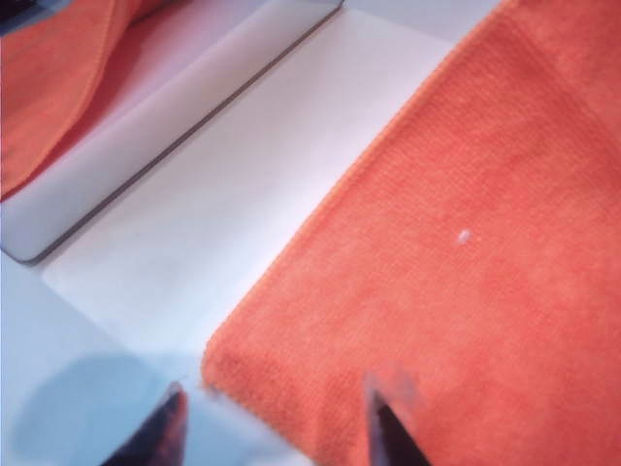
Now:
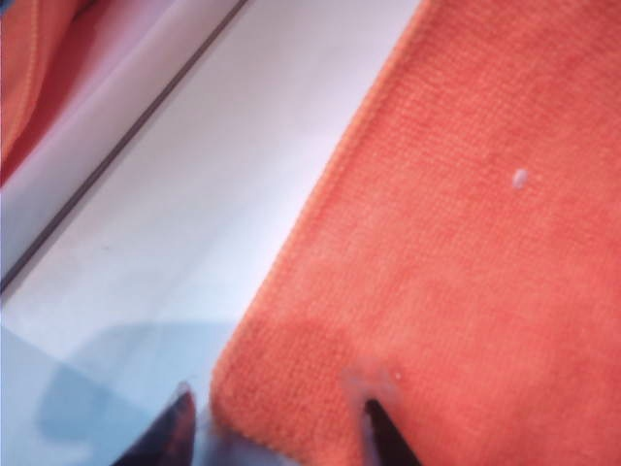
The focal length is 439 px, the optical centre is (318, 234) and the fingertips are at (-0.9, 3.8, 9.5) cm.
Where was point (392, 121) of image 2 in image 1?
[376, 178]
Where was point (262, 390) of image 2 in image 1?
[243, 363]
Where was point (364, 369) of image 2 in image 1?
[323, 360]
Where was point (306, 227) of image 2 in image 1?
[298, 245]
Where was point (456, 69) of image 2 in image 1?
[428, 149]
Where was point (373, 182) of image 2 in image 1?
[354, 219]
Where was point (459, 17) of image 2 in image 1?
[436, 113]
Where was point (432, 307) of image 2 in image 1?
[383, 321]
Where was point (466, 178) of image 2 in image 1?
[423, 229]
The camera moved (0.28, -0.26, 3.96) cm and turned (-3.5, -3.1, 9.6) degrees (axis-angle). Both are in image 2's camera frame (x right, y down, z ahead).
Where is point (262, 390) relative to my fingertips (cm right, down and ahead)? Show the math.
Same point in image 1: (243, 363)
Lens distortion: small
Without the rotation = (243, 363) rotated by (3.5, 3.1, -9.6) degrees = (288, 342)
Parallax in y = 342 - 390 = -48 px
Pixels from centre = 342 - 234 = 108 px
Depth = (focal length × move down - pixels from centre × move ahead) / parallax = (439 × (-0.26) - 108 × 3.96) / (-48) = (-114.14 - 427.68) / (-48) = -541.82 / (-48) = 11.3 cm
Right of the camera = (x - centre x) × depth / focal length = (262 - 318) × 11.3 / 439 = -1.4 cm
Down from the camera = (y - centre y) × depth / focal length = (390 - 234) × 11.3 / 439 = 4.0 cm
Offset = (right, down, depth) - fingertips = (-1.4, 4.0, 11.3) - (-0.9, 3.8, 9.5) = (-0.5, 0.2, 1.8) cm
Between the fingers? maybe
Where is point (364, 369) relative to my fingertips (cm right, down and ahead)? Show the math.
Same point in image 1: (323, 360)
Lens distortion: small
Without the rotation = (323, 360) rotated by (3.5, 3.1, -9.6) degrees = (365, 327)
Parallax in y = 327 - 369 = -42 px
Pixels from centre = 327 - 234 = 93 px
Depth = (focal length × move down - pixels from centre × move ahead) / parallax = (439 × (-0.26) - 93 × 3.96) / (-42) = (-114.14 - 368.28) / (-42) = -482.42 / (-42) = 11.5 cm
Right of the camera = (x - centre x) × depth / focal length = (364 - 318) × 11.5 / 439 = 1.2 cm
Down from the camera = (y - centre y) × depth / focal length = (369 - 234) × 11.5 / 439 = 3.5 cm
Offset = (right, down, depth) - fingertips = (1.2, 3.5, 11.5) - (-0.9, 3.8, 9.5) = (2.1, -0.3, 2.0) cm
Between the fingers? no
